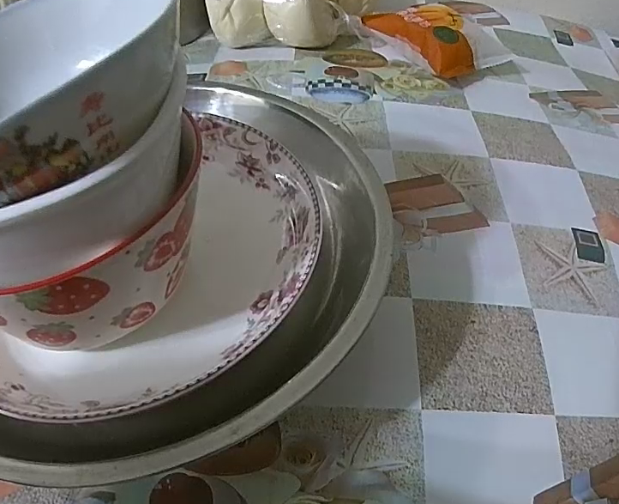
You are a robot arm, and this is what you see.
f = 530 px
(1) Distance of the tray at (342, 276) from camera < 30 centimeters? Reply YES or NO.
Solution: YES
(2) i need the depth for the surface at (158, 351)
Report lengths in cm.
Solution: ~19.8 centimeters
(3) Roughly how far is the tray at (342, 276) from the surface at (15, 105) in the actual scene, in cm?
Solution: ~14.9 centimeters
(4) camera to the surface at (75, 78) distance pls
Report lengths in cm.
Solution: ~10.9 centimeters
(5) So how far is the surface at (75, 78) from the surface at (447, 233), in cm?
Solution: ~23.0 centimeters
